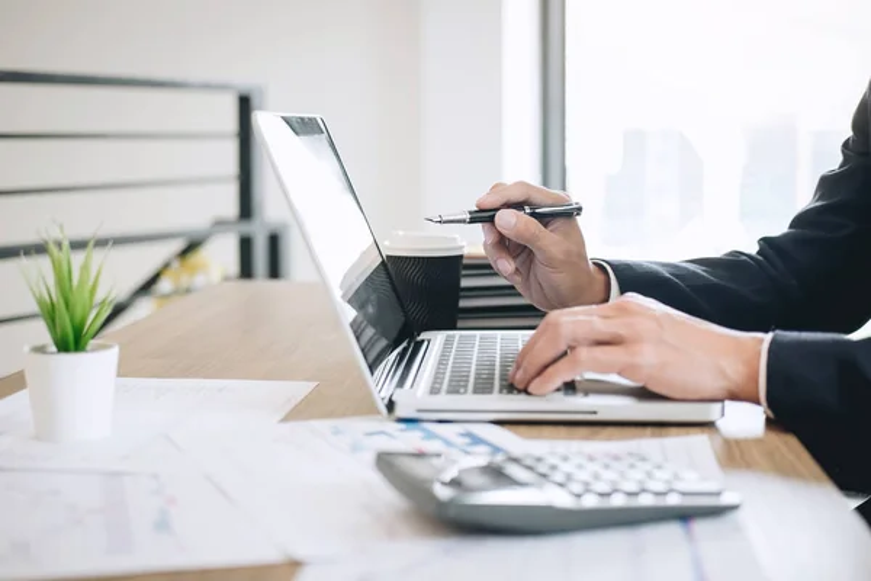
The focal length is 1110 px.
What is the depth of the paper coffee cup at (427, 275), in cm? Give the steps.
Endpoints: (421, 232), (421, 331)
Real span ~ 10.4 cm
Apparent span = 331 - 232 = 99 px
Distance = focal length * real span / apparent span = 1110 * 10.4 / 99 = 116.6 cm
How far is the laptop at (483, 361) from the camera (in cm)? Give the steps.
Endpoints: (259, 111), (704, 424)
Real span ~ 43.9 cm
Apparent span = sqrt((704 - 259)**2 + (424 - 111)**2) = 544 px
Distance = focal length * real span / apparent span = 1110 * 43.9 / 544 = 89.6 cm
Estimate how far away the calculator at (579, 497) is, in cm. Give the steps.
Endpoints: (398, 491), (735, 493)
Real span ~ 18.3 cm
Apparent span = sqrt((735 - 398)**2 + (493 - 491)**2) = 337 px
Distance = focal length * real span / apparent span = 1110 * 18.3 / 337 = 60.3 cm
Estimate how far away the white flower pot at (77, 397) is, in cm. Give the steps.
Endpoints: (91, 341), (91, 439)
Real span ~ 6.9 cm
Apparent span = 439 - 341 = 98 px
Distance = focal length * real span / apparent span = 1110 * 6.9 / 98 = 78.2 cm
